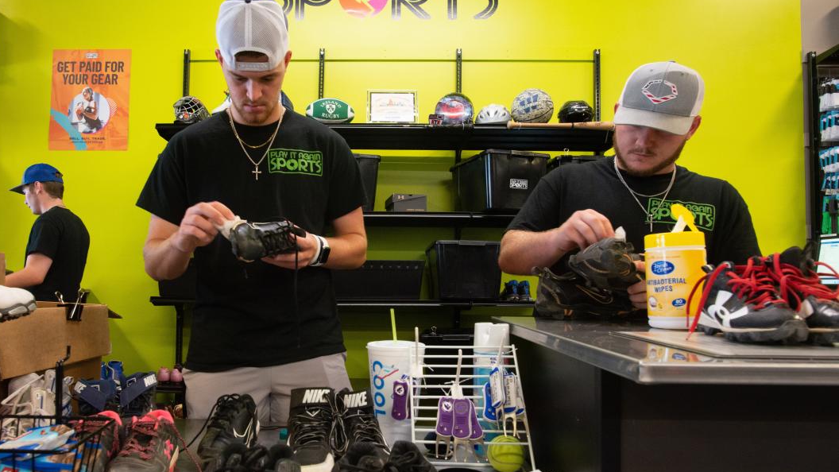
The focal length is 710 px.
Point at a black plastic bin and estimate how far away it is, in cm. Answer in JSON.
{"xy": [497, 179], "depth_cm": 370.4}
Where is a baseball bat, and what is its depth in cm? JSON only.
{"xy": [572, 125], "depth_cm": 378.6}
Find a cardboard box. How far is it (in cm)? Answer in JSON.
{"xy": [50, 339], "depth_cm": 261.8}
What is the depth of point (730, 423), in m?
1.231
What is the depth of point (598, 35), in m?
4.292
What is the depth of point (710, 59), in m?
4.239
